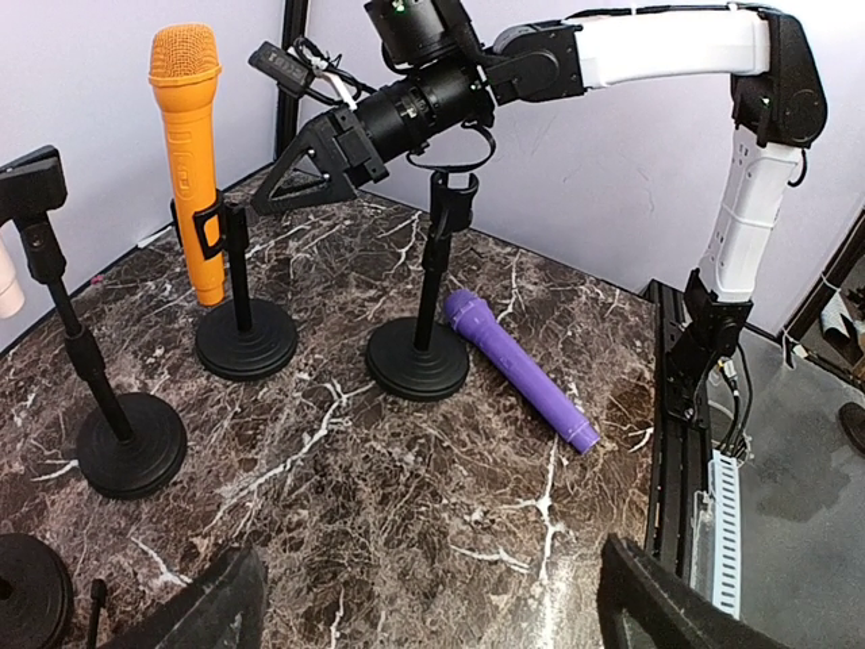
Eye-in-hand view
Sweeping a sheet leftward across the whole view, which ends up covered first: the purple microphone or the orange mic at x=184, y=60?
the purple microphone

Sorting objects by depth in ascending order, with depth measured from the camera, which comes last, the purple microphone or the orange mic?
the purple microphone

The orange mic sits toward which compass direction, east or west, if this photo was taken with the camera level and looking south?
east

Calling sorted(objects, key=lambda o: o.y) on pixel coordinates with y pointing down, which is first, the purple microphone or the orange mic?
the orange mic

A laser rangefinder at the camera fires one pulse that strikes both the orange mic and the purple microphone. Does the reflection off the orange mic come back earlier?
yes

Seen from the wrist camera, if the gripper carried a box over to the purple microphone, which way would the gripper move, right or left?
right

